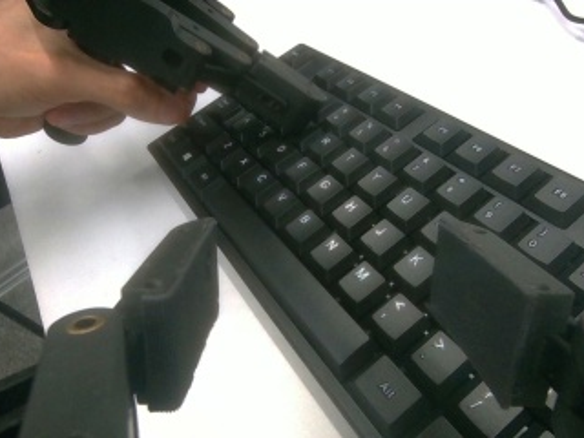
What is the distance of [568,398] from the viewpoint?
0.216ft

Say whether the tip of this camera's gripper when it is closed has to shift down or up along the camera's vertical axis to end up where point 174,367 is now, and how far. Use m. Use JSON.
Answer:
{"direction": "down", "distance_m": 0.019}

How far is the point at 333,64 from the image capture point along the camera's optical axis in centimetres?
24.4

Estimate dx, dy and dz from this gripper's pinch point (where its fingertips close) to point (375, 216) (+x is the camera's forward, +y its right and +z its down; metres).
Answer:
(0.059, 0.028, -0.008)

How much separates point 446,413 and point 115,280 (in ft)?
0.55

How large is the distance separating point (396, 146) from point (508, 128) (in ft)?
0.22

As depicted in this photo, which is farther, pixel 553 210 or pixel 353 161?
pixel 353 161

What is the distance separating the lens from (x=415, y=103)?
205 millimetres

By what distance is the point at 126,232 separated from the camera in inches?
9.06

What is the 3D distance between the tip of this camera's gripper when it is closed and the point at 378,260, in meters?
0.05

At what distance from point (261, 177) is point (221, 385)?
0.324 ft

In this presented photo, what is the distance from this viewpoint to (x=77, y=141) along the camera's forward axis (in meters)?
0.24

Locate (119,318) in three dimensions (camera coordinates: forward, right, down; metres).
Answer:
(0.066, -0.029, 0.017)

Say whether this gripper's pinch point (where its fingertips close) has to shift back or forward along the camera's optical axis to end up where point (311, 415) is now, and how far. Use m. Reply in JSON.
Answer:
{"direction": "forward", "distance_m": 0.034}

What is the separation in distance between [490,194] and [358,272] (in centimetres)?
6.4

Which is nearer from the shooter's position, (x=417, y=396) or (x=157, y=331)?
(x=157, y=331)

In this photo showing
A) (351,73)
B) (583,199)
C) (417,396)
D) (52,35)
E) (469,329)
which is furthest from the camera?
(351,73)

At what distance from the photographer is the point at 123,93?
0.19m

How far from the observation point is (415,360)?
0.424 ft

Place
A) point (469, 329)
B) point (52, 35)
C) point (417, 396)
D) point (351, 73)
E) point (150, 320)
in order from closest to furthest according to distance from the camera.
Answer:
point (150, 320) < point (469, 329) < point (417, 396) < point (52, 35) < point (351, 73)

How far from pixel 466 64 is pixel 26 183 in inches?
12.31

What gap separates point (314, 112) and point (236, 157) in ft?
0.16

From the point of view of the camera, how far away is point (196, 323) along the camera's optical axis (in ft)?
0.26

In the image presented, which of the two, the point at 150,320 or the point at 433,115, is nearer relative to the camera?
the point at 150,320

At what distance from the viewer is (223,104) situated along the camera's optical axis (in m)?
0.25

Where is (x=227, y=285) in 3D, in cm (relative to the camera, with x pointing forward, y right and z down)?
(19.1, -3.1, 3.2)

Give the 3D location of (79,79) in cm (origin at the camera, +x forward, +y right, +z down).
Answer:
(18.2, -9.9, -6.5)
